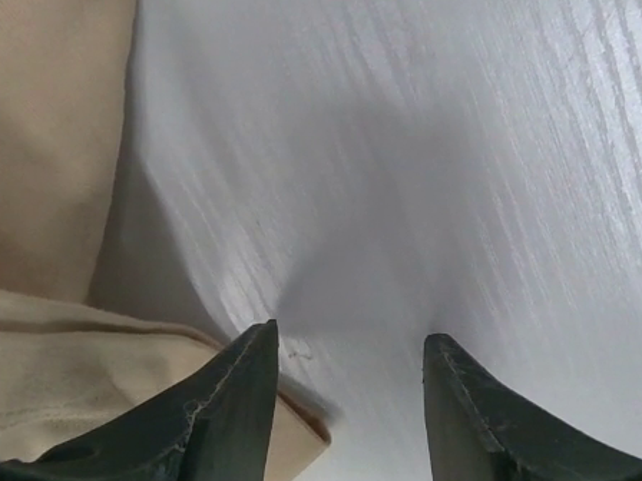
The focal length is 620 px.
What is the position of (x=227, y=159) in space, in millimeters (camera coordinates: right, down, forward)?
(-22, -19, 148)

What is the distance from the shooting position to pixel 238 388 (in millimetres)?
105

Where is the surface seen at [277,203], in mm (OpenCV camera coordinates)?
(-10, -8, 148)

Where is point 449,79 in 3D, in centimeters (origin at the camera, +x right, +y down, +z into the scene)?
(2.7, -3.4, 13.2)

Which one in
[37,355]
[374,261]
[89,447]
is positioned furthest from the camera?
[374,261]

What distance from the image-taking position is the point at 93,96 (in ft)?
0.446

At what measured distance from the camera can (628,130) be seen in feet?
0.415

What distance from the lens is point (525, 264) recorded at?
13.9 cm

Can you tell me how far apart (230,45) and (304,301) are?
62 millimetres

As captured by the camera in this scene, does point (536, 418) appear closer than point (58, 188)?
Yes

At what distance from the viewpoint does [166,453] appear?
2.95 inches

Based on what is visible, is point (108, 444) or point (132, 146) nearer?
point (108, 444)

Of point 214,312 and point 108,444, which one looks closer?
point 108,444

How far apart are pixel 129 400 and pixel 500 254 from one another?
0.091m

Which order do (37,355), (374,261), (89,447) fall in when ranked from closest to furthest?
(89,447) < (37,355) < (374,261)

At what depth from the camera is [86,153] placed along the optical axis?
0.136 metres

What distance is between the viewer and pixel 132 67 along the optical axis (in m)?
0.147

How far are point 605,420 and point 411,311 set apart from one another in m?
0.055

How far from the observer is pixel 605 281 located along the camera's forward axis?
13.6 cm

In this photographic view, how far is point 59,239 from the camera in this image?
0.445 feet

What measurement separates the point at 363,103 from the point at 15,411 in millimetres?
95

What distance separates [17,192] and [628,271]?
13.2 centimetres
